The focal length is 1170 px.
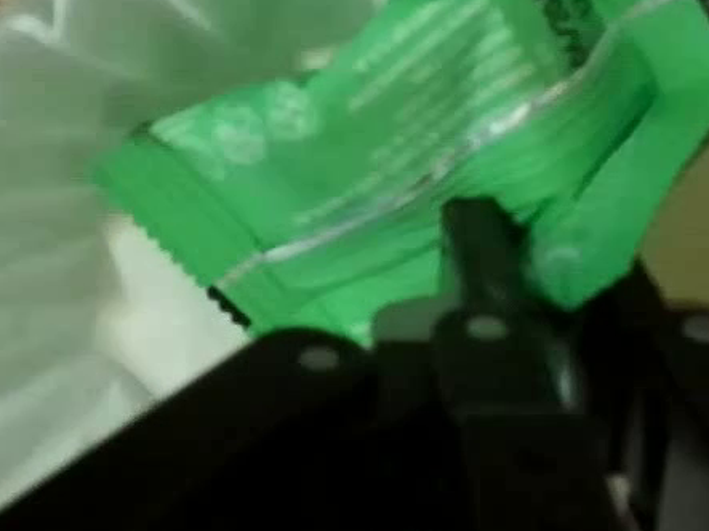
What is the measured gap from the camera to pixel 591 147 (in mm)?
157

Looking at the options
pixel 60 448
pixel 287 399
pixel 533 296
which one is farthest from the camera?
pixel 60 448

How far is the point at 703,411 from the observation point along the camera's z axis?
0.11 metres

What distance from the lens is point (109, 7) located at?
0.17 meters

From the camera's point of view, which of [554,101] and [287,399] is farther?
[554,101]

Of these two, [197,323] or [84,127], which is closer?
[84,127]

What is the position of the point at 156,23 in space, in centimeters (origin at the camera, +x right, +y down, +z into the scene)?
(-3.0, -3.6, 17.1)

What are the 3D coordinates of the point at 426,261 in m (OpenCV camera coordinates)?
(0.011, -0.001, 0.177)

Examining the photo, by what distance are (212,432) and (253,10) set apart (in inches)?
3.31

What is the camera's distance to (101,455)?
0.11m

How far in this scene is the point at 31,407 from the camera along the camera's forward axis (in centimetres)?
19.4

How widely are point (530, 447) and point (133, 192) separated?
97 millimetres

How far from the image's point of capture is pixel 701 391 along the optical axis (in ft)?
0.39

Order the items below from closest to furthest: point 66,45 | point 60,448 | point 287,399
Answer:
point 287,399
point 66,45
point 60,448

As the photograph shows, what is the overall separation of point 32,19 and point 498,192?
73 millimetres

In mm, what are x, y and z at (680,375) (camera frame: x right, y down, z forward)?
(33, 11, 122)

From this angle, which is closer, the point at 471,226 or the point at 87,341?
the point at 471,226

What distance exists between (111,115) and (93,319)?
3.9 cm

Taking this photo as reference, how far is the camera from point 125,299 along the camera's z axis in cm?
20.7

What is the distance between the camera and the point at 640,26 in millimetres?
150

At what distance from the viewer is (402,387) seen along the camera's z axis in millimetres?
128
